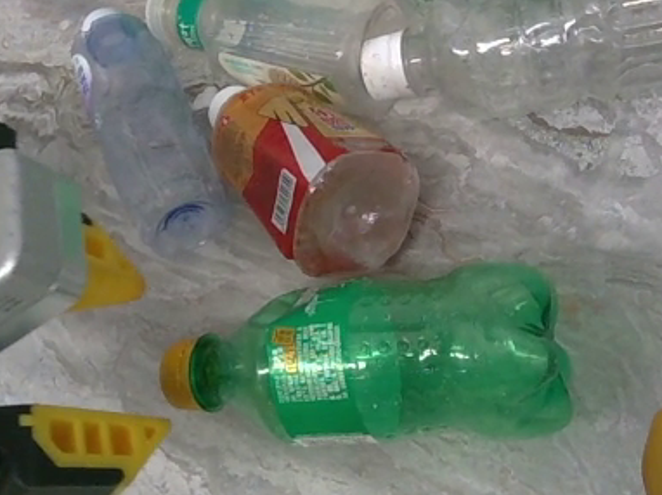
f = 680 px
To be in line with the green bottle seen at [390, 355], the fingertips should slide 3 centimetres right.
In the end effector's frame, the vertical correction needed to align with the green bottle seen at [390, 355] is 8 centimetres down.
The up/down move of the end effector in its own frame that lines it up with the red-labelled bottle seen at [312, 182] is 4 centimetres down.
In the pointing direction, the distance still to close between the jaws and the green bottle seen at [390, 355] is 11 centimetres.
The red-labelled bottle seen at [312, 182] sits 17 centimetres from the gripper's fingertips.
